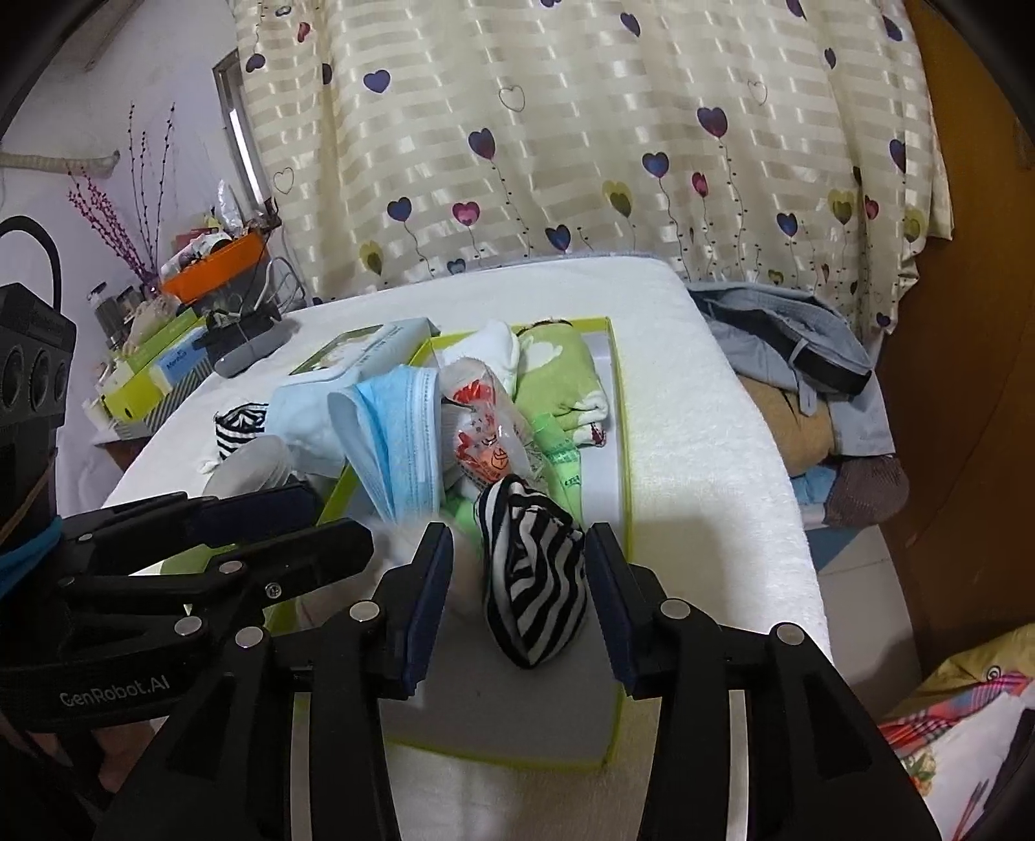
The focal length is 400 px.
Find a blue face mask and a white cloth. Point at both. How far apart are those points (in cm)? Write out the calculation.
Blue face mask: pixel (382, 418), depth ≈ 17.6 cm
White cloth: pixel (717, 524), depth ≈ 17.5 cm
Offset in the image plane ≈ 16.8 cm
Depth offset = 17.6 − 17.5 = 0.1 cm
Straight-line distance = √(offset in the image plane² + depth offset²) = √(16.8² + 0.1²) = 16.8 cm
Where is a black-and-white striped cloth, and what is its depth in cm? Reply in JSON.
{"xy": [242, 424], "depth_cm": 30.7}
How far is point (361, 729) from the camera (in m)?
0.048
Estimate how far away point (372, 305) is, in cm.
54.3
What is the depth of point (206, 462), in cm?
33.3
